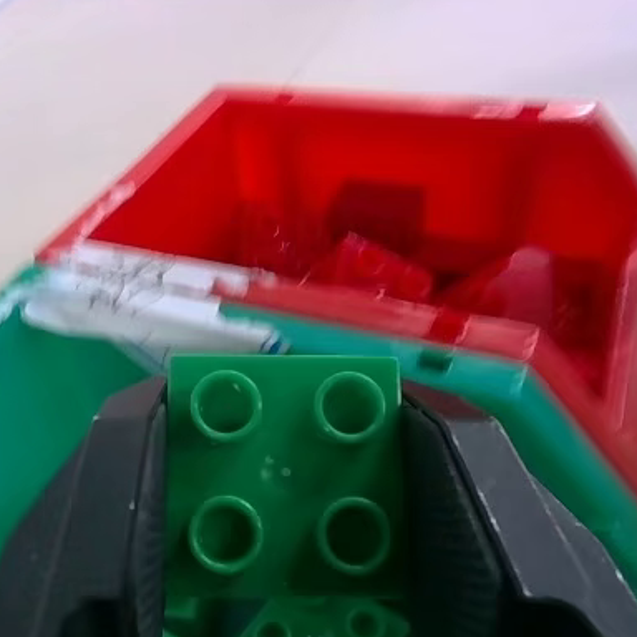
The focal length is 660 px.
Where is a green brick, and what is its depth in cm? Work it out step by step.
Position in the image: (284, 485)
Edge pixels: (284, 357), (284, 594)
Size in the image = 594 - 357 = 237 px
Physical size: about 3.2 cm
Distance = focal length * physical size / size in the image = 660 * 3.2 / 237 = 8.9 cm
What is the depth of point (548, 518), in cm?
6.4
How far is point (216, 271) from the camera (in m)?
0.18
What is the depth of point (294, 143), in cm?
25.5
